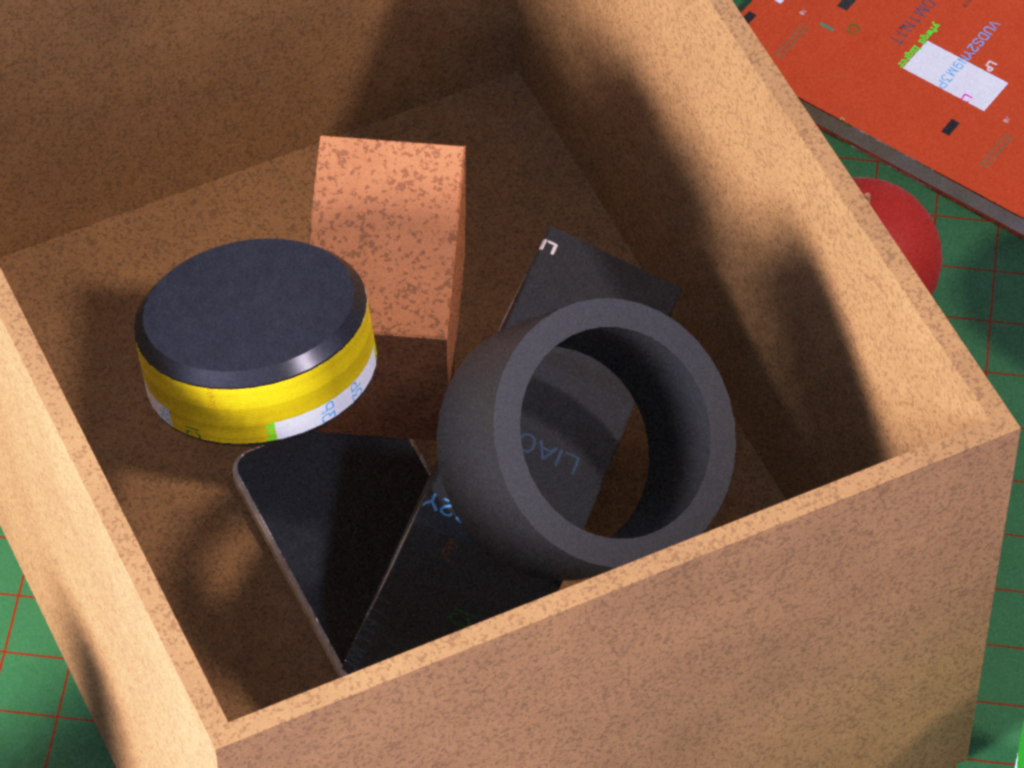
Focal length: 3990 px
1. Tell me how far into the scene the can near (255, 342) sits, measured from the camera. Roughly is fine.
142cm
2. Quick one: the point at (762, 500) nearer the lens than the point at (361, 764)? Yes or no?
No
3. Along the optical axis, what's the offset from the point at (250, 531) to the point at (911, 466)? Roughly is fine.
-25cm
